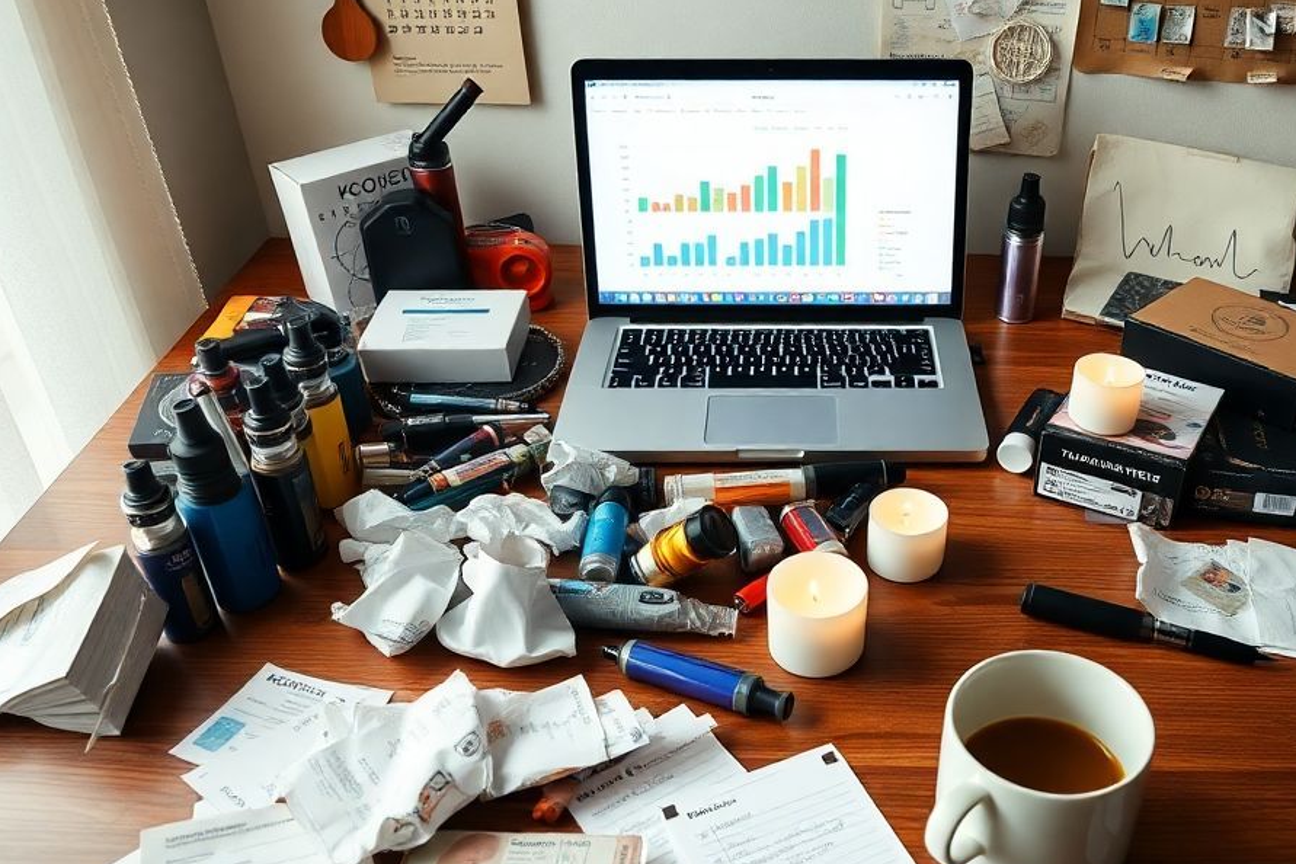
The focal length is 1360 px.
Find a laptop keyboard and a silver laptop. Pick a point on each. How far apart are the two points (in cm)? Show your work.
Laptop keyboard: at (774, 360), depth ≈ 99.1 cm
Silver laptop: at (773, 259), depth ≈ 102.2 cm
Difference across the image ≈ 7.7 cm
Depth difference = 102.2 − 99.1 = 3.1 cm
Total distance = √(difference across the image² + depth difference²) = √(7.7² + 3.1²) = 8.3 cm
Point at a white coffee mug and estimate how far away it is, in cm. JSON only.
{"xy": [1023, 818], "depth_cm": 59.7}
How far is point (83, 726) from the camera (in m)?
0.699
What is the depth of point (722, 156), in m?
0.997
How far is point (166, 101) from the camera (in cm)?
106.6
